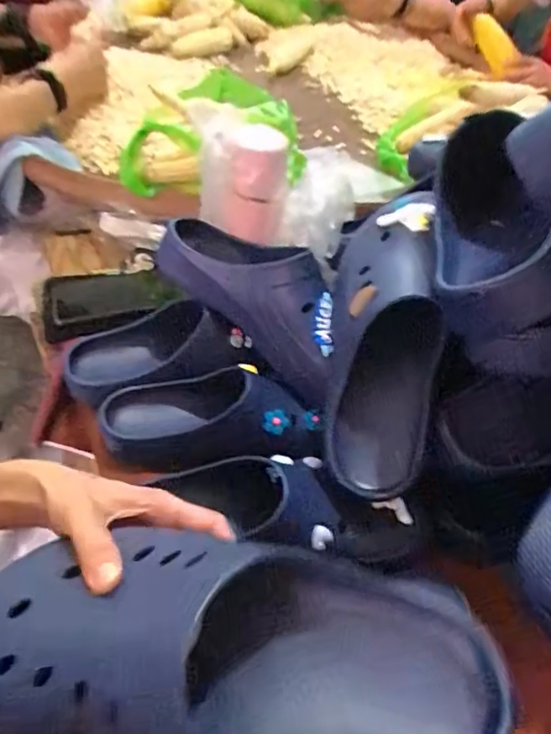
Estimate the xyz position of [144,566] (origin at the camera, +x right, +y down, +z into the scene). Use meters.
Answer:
(-0.075, 0.114, 0.304)

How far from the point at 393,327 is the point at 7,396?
4.902 feet

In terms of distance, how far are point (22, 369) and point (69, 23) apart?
0.895 m

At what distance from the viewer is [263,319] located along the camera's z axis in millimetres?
549

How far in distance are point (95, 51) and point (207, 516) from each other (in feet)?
3.488

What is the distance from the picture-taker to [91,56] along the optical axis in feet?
3.573

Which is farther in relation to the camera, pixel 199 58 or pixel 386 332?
pixel 199 58

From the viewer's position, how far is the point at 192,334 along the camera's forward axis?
613mm

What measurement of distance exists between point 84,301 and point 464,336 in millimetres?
551

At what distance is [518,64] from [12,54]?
3.819 ft

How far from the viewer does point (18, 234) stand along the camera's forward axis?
3.436ft

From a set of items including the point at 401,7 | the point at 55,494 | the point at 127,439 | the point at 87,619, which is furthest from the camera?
the point at 401,7

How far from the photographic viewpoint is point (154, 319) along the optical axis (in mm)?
641

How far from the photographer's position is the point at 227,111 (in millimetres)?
832

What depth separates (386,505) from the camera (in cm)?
48.8

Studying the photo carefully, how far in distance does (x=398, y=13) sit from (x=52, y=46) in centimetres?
93.3

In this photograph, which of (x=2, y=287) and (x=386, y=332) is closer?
(x=386, y=332)

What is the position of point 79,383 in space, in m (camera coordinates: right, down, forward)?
(-0.216, 0.018, 0.588)

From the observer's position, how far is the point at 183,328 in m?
0.624

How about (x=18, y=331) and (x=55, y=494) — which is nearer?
(x=55, y=494)

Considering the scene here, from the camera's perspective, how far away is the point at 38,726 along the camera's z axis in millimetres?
269

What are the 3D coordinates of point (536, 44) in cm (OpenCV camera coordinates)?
(77.5, -95.8, 158.6)

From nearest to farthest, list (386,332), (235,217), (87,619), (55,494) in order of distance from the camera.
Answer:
(87,619)
(55,494)
(386,332)
(235,217)
